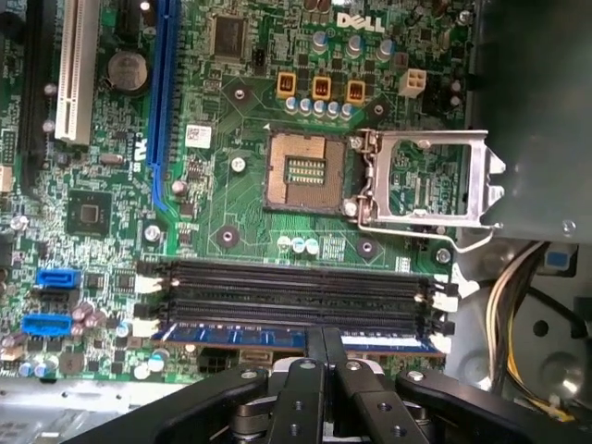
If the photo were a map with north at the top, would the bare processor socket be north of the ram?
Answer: yes
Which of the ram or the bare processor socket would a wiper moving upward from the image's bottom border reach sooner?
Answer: the ram
